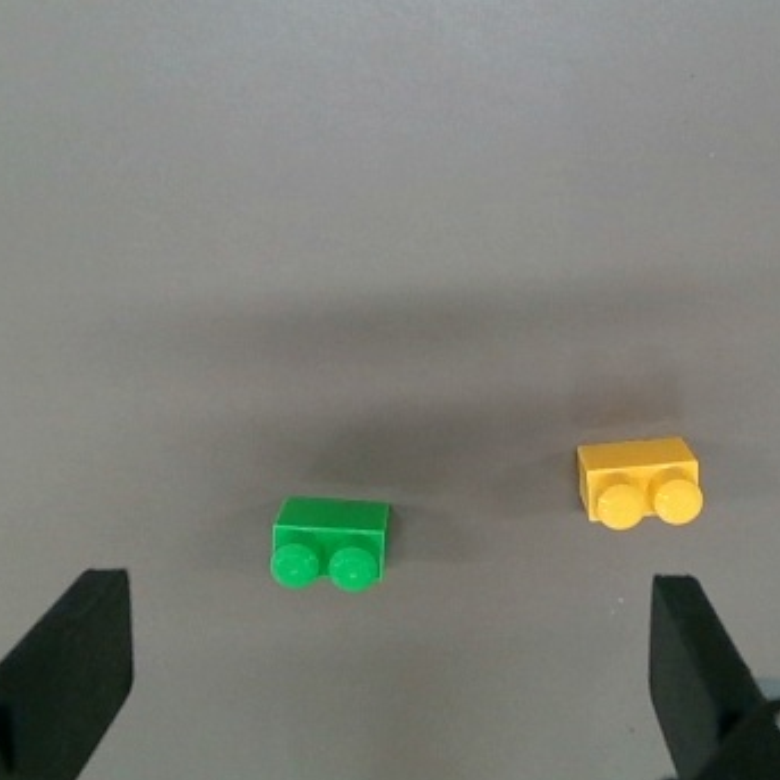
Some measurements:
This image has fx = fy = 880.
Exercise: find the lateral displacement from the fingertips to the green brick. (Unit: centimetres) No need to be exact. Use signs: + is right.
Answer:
-6
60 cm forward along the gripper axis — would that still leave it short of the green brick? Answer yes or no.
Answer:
no
